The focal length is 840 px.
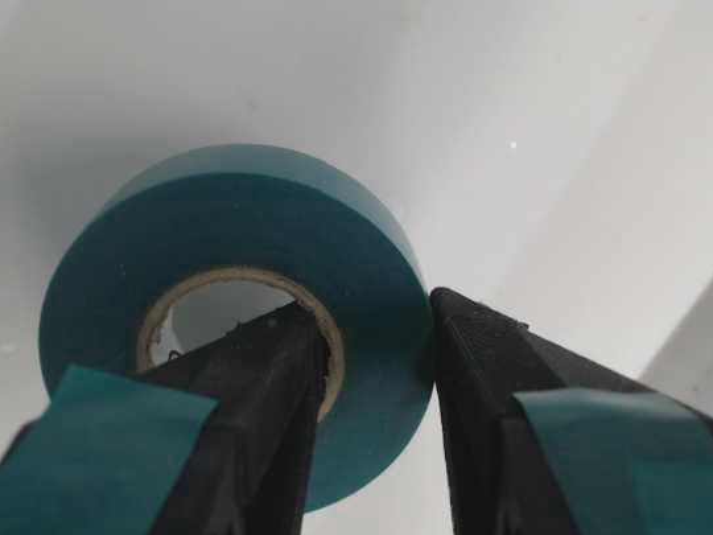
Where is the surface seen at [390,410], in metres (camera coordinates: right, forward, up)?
(0.006, 0.153, -0.026)

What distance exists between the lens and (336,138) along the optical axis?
17.1 centimetres

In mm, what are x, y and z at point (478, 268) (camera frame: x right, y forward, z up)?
(26, 181, 0)

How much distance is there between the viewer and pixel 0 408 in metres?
0.185

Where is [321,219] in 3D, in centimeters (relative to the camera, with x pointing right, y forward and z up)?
(-0.6, 13.2, 0.7)

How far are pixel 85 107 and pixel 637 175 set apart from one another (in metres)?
0.114

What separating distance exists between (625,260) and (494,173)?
0.116 feet

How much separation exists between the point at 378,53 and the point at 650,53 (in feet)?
0.181

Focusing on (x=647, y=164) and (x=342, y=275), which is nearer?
(x=342, y=275)

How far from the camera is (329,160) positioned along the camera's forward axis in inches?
6.79

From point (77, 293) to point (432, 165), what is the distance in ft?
0.248

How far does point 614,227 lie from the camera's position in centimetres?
18.0

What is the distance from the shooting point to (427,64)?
0.168 meters

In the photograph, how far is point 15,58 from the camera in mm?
165

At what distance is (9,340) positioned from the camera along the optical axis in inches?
7.12

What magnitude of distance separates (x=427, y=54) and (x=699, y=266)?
76 mm

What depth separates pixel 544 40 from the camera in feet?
0.551

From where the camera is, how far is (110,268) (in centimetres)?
13.5

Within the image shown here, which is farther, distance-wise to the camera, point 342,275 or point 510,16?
point 510,16

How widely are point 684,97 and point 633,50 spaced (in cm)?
1.5
